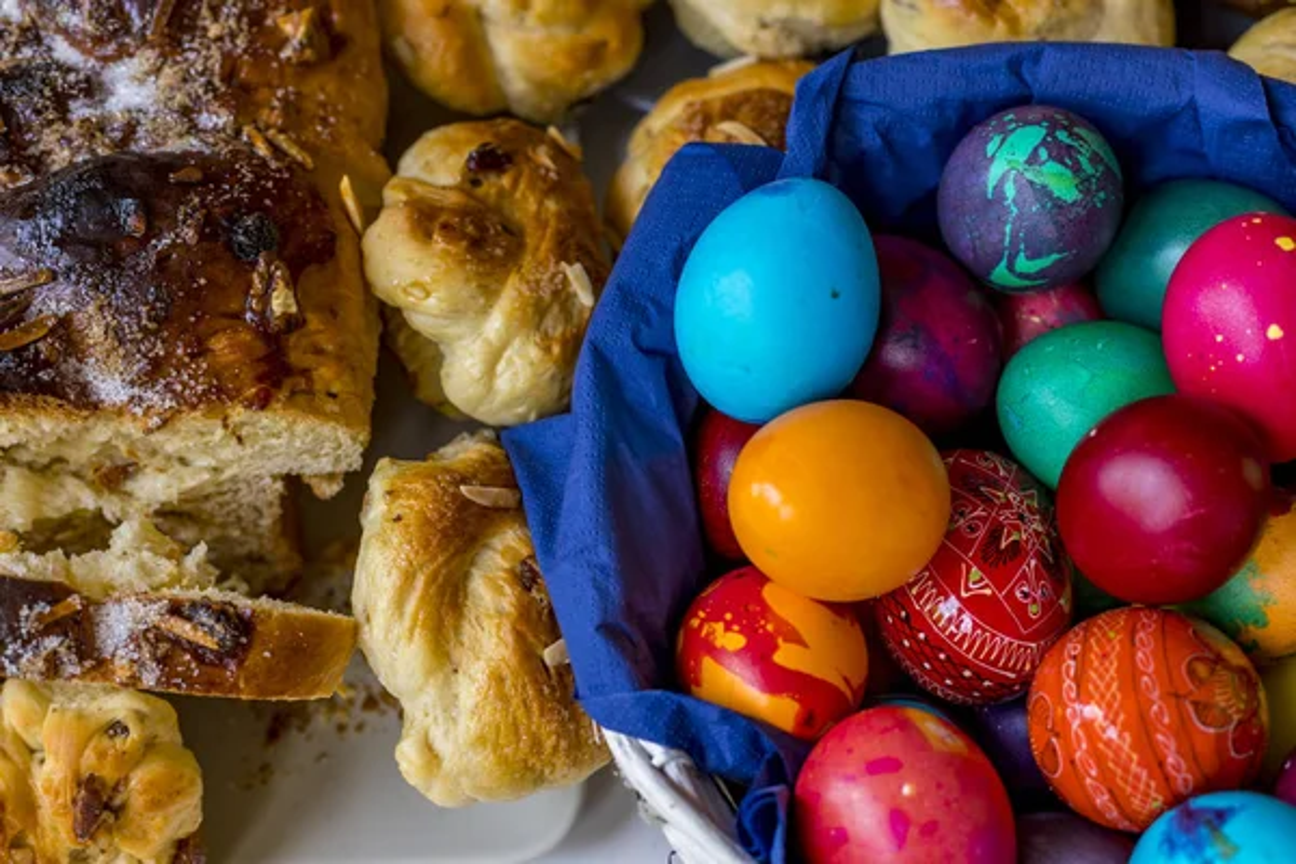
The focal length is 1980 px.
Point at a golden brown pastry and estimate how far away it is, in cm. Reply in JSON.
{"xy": [465, 629], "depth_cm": 50.5}
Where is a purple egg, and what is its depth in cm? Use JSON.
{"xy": [929, 340], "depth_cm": 47.3}
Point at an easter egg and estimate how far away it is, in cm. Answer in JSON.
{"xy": [983, 588], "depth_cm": 45.2}
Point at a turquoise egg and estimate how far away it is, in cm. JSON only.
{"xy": [778, 301], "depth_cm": 45.0}
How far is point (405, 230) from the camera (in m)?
0.525
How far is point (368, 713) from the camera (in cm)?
55.0
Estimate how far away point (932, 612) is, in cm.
45.5
